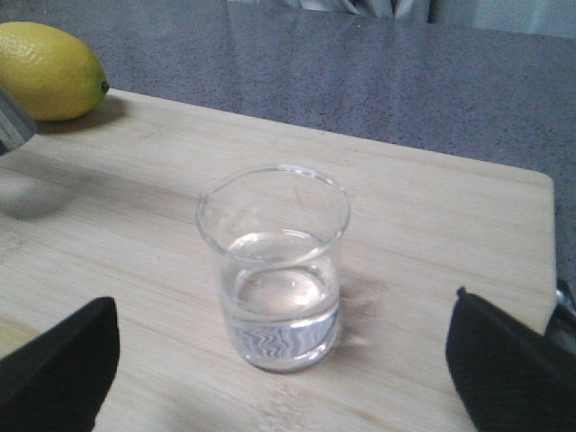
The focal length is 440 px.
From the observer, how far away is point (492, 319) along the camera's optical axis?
0.326 ft

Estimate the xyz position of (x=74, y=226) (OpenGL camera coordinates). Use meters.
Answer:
(-0.111, -0.010, -0.228)

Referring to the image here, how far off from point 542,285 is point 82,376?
177 millimetres

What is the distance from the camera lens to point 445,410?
147mm

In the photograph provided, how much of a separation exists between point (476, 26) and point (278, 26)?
0.24 metres

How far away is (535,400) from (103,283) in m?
0.17

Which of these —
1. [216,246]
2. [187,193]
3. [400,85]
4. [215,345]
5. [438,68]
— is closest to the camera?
[216,246]

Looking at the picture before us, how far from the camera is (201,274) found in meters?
0.20

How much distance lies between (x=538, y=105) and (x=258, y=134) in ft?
0.76

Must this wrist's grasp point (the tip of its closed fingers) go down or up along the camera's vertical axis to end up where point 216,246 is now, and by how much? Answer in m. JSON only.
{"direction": "up", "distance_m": 0.018}

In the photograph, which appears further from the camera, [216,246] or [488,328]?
[216,246]

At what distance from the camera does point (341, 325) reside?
0.572ft

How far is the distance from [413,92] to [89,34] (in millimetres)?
390

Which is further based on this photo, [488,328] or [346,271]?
[346,271]

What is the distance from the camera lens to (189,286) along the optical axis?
193 mm

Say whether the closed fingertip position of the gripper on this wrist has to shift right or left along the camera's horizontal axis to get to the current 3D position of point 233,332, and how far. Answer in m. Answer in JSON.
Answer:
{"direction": "left", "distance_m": 0.022}

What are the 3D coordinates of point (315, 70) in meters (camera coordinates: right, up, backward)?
(0.024, 0.132, -0.430)

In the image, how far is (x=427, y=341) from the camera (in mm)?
167

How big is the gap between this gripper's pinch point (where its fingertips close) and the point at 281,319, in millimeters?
42

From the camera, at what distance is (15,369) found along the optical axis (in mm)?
79

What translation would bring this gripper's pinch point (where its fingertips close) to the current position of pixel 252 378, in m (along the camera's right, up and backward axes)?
(-0.014, -0.030, -0.041)

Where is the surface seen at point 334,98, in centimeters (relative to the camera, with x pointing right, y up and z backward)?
(3.7, 9.3, -38.0)

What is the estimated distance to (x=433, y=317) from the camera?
17.6cm

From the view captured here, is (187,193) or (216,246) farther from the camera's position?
(187,193)

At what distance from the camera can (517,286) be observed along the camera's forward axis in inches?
7.37

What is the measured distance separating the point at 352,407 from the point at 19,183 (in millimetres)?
225

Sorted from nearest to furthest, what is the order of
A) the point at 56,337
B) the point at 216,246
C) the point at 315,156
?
the point at 56,337, the point at 216,246, the point at 315,156
